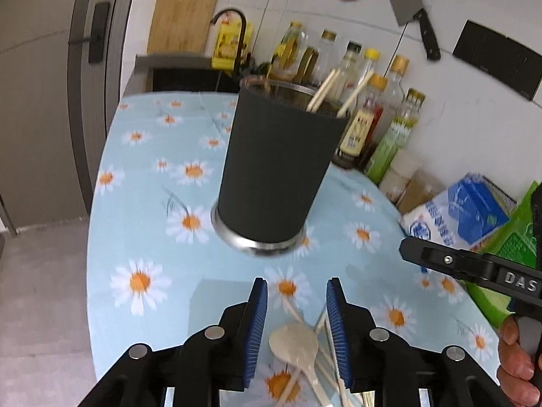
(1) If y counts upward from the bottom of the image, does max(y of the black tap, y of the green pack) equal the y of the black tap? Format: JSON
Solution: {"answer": "yes"}
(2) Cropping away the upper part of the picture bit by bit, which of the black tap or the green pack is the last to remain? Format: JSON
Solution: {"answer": "the green pack"}
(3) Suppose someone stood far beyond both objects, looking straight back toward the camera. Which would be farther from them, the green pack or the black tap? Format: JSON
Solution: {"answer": "the green pack"}
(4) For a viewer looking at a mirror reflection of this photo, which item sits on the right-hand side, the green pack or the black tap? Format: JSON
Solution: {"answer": "the black tap"}
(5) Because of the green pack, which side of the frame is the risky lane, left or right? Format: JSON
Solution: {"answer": "right"}
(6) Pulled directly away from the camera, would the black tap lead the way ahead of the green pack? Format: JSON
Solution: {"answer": "yes"}
